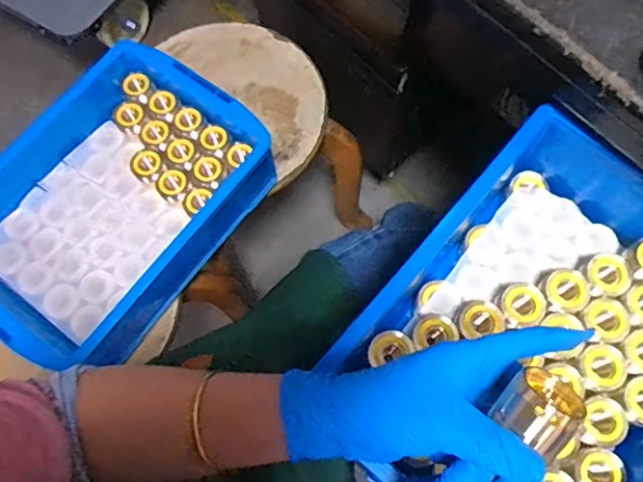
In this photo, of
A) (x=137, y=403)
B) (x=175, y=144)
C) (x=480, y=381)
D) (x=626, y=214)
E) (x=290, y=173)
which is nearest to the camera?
(x=480, y=381)

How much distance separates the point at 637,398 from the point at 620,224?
0.598 ft

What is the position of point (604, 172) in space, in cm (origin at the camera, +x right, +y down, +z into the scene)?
(27.7, -6.7, 53.9)

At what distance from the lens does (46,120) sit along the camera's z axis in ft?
2.205

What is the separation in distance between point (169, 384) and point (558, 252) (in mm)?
382

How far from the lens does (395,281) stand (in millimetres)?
448

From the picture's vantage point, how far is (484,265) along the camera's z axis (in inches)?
21.20

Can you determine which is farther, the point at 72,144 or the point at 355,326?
the point at 72,144

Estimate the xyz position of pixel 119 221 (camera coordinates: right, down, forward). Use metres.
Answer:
(-0.245, -0.024, 0.705)

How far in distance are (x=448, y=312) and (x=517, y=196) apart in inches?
5.56

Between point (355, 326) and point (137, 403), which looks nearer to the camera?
point (137, 403)

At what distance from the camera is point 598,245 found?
54.2 centimetres

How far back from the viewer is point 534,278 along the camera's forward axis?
538mm

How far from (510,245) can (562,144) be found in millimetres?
114

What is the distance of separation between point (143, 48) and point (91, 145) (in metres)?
0.137

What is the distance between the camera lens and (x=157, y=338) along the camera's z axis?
688 mm

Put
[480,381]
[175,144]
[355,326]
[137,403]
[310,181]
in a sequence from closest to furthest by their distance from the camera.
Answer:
1. [480,381]
2. [137,403]
3. [355,326]
4. [175,144]
5. [310,181]

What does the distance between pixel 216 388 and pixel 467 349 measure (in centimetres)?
15.8

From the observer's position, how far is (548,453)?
29.5cm

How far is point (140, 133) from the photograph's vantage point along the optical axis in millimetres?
707

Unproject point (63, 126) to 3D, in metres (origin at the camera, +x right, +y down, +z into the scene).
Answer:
(-0.307, -0.136, 0.695)

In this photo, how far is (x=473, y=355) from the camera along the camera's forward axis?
1.085 ft

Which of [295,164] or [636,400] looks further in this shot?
[295,164]
